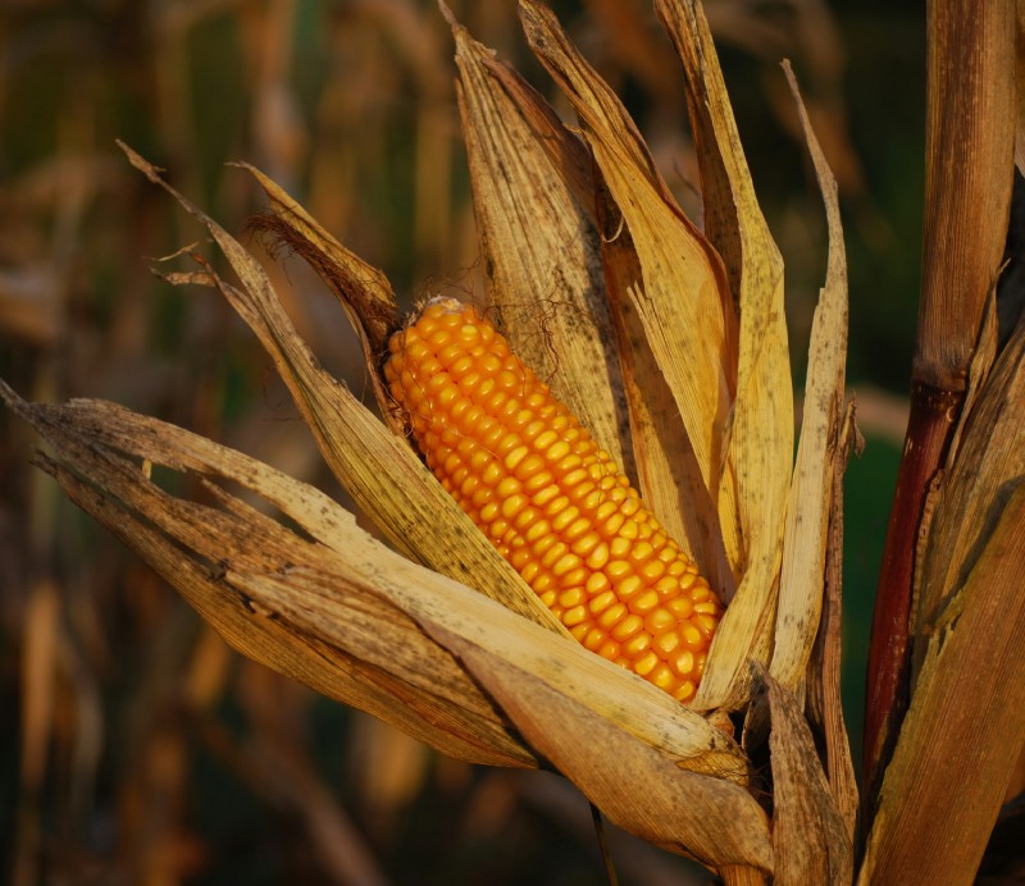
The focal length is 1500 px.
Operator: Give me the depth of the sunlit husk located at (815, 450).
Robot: 50.1 centimetres
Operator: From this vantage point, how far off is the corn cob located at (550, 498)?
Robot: 50.4 centimetres
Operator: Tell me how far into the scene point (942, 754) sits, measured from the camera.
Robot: 46.9 centimetres
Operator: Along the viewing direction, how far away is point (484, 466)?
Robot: 51.0 centimetres
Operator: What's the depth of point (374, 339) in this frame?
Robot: 55.1 centimetres
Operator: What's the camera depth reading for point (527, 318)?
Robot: 55.6 centimetres
